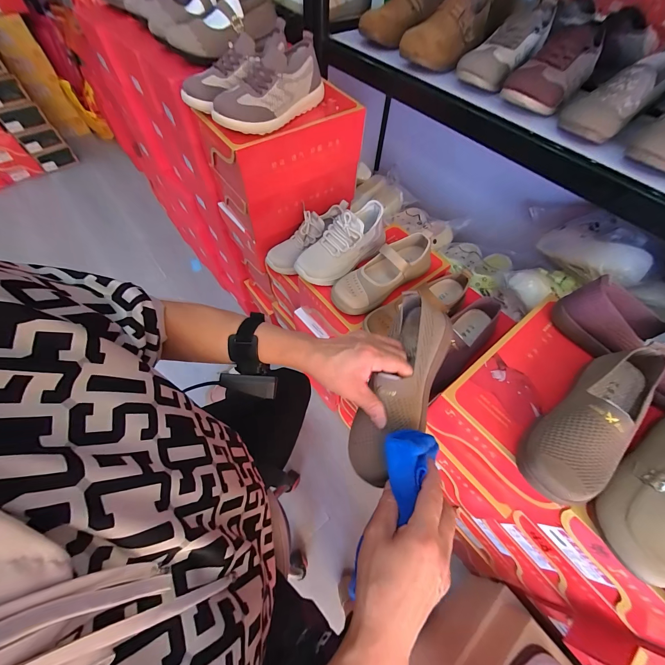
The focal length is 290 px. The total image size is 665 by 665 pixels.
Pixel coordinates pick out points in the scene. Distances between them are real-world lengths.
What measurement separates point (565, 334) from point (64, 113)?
8.713ft

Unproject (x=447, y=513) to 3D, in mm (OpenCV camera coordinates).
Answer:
(110, 174, 278)

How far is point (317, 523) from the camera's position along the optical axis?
86.1 cm

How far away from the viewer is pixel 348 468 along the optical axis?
949mm

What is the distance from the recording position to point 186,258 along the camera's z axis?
6.396ft

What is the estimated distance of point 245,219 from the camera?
69.2 cm

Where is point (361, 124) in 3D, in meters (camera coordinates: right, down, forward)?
(0.064, -0.450, 0.627)

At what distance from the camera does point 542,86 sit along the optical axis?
18.03 inches

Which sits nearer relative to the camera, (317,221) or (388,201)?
(317,221)

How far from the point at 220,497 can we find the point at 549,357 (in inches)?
19.52

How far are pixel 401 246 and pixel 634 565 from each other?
572 millimetres

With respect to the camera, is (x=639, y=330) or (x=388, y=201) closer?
(x=639, y=330)

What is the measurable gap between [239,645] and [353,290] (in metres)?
0.49

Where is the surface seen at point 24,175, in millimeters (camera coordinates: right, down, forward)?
(-1703, -870, 1604)

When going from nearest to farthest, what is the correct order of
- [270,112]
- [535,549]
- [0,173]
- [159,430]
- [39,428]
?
[39,428]
[159,430]
[535,549]
[270,112]
[0,173]

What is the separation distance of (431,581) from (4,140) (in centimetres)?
243.0

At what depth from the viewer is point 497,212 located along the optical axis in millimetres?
828

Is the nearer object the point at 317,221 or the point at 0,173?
the point at 317,221

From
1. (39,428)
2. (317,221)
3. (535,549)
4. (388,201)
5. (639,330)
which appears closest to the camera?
(39,428)

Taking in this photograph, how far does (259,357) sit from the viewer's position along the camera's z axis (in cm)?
35.2

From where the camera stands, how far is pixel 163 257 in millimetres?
1940

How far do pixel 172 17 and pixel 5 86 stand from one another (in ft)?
5.00

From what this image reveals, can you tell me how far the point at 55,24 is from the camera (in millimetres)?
1603
